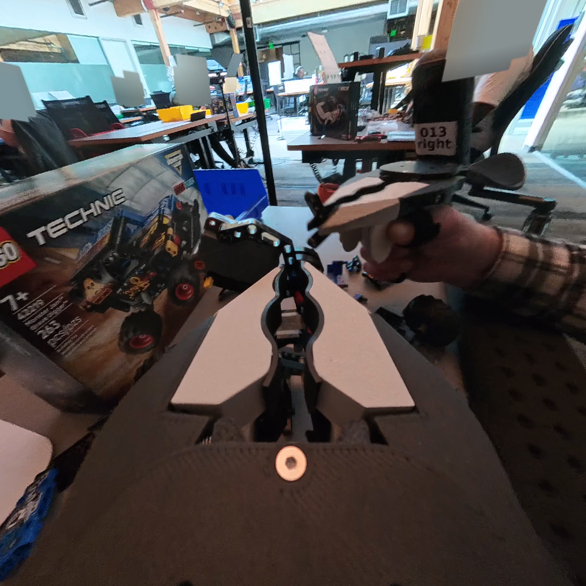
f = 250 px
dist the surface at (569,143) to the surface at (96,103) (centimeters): 565
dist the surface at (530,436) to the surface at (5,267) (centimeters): 37
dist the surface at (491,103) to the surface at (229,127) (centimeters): 236
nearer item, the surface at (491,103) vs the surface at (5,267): surface at (5,267)
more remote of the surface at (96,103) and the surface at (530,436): surface at (96,103)
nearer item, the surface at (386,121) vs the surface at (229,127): surface at (386,121)
